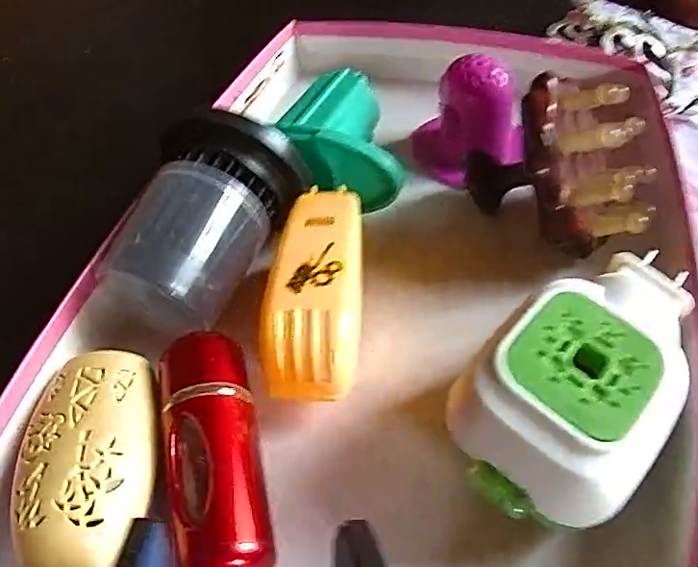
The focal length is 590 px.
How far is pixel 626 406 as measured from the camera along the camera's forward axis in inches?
4.69

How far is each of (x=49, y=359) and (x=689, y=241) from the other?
208 millimetres

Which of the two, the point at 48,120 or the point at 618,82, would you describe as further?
the point at 48,120

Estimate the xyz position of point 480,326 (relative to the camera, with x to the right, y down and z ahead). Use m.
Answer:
(0.042, 0.013, 0.188)

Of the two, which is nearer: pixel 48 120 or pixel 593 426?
pixel 593 426

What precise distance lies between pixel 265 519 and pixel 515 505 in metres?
0.059

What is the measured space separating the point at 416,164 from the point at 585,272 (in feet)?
0.277

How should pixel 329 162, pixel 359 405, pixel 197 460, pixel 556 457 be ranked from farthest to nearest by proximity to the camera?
pixel 329 162
pixel 359 405
pixel 197 460
pixel 556 457

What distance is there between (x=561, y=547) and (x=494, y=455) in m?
0.040

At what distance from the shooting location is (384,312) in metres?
0.195

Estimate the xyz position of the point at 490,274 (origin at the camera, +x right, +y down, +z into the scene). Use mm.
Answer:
(49, -4, 202)

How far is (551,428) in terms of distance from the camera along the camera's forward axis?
0.119 metres

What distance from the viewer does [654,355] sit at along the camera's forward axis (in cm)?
12.8

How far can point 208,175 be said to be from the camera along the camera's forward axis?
0.181 m

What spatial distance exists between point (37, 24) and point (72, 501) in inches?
20.33

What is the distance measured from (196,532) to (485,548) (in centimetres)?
7.4

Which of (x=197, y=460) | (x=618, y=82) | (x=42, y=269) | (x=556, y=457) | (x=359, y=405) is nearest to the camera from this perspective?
(x=556, y=457)

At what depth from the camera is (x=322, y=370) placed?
0.154m

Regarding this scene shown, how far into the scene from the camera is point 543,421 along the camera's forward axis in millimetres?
120

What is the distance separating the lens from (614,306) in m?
0.140

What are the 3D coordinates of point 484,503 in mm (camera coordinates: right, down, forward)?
(38, 57, 149)

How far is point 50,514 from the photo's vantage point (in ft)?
0.404
